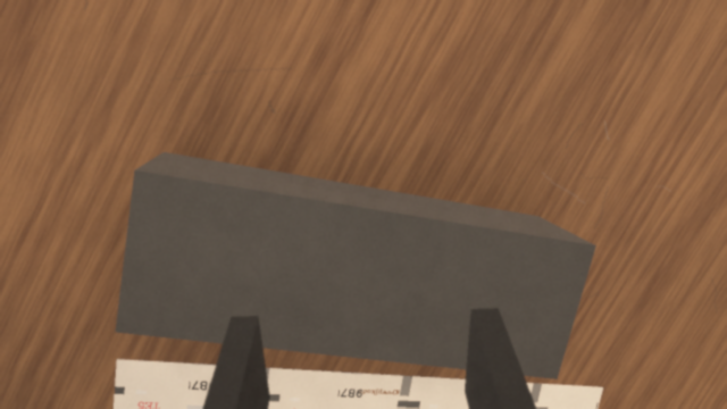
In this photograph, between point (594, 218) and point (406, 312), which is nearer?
point (406, 312)

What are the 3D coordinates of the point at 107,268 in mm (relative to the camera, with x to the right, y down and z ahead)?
(-95, 24, 199)

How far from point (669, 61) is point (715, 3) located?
0.028m

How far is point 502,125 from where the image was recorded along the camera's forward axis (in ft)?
0.693

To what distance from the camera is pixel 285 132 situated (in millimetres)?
198

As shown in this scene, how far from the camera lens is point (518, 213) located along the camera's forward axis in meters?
0.220

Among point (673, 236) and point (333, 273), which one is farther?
point (673, 236)

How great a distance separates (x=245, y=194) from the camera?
160 mm

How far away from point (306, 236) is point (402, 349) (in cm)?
5.1

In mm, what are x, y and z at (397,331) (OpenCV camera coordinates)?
(11, 42, 177)

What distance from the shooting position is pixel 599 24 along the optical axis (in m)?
0.208

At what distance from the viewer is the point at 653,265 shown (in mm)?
236

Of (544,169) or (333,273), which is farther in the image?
(544,169)

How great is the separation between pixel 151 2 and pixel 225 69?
1.26 inches

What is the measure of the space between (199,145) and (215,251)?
0.050 metres

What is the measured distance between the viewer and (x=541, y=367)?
7.45 inches

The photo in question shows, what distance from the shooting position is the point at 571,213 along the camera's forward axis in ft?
0.736

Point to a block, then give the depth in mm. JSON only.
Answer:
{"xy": [341, 267], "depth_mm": 169}
